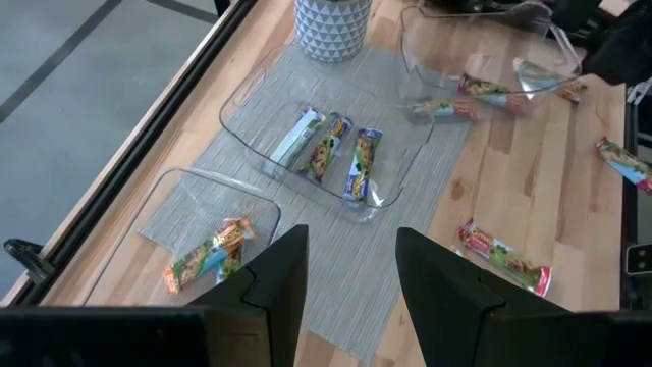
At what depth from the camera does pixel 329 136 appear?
1.700 ft

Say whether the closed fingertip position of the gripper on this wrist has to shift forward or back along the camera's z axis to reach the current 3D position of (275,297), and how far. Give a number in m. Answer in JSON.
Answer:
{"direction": "back", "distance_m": 0.047}

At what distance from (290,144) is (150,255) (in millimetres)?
253

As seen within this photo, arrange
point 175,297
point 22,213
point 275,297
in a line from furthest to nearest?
point 22,213 > point 175,297 > point 275,297

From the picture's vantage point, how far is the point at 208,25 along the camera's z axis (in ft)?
5.992

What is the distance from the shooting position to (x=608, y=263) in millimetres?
479

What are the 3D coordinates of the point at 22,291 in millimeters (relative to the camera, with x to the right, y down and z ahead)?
(-381, 130, 408)

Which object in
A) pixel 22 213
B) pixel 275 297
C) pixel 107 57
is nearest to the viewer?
pixel 275 297

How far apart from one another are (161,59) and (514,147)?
176.2cm

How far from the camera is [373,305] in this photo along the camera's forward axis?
1.446 feet

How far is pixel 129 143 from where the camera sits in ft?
1.664

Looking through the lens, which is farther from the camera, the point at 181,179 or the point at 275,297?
the point at 181,179

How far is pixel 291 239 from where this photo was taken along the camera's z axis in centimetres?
9.3

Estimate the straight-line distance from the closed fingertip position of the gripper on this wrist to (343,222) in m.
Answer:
0.379

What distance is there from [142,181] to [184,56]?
1.485 meters

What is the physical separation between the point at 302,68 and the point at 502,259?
454 millimetres

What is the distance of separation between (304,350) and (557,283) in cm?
36.6

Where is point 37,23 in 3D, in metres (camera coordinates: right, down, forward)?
(-1.577, -0.880, 1.773)

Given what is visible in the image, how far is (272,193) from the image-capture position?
50.0 centimetres

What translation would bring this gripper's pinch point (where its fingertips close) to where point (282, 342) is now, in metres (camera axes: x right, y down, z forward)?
(-0.020, 0.013, -0.042)

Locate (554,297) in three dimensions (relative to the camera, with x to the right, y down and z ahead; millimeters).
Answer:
(316, 154, 456)

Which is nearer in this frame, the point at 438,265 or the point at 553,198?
the point at 438,265

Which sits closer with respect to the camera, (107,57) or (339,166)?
(339,166)

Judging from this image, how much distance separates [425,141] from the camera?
551 millimetres

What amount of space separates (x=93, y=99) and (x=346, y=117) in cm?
160.3

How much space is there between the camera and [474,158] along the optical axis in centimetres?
54.3

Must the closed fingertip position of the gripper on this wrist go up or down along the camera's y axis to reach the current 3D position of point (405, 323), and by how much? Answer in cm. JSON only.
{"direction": "down", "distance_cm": 16.1}
